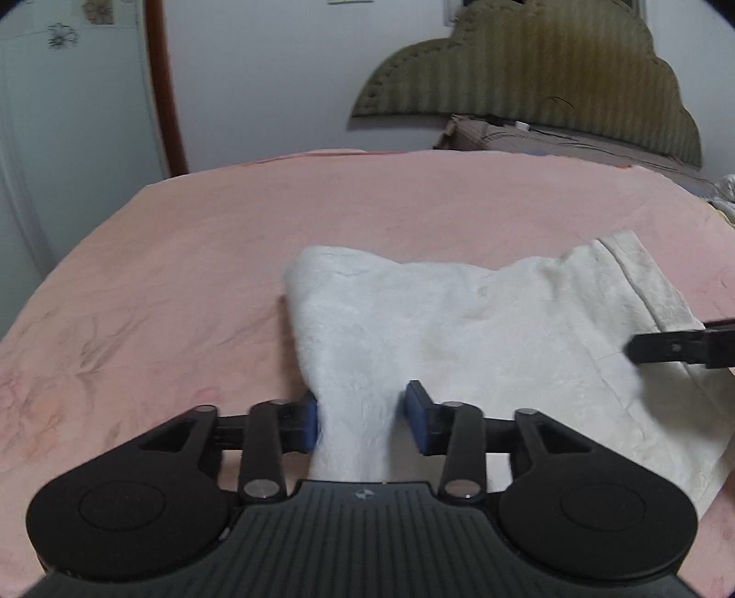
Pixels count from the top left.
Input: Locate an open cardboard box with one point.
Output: Open cardboard box not visible
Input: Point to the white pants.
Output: (483, 345)
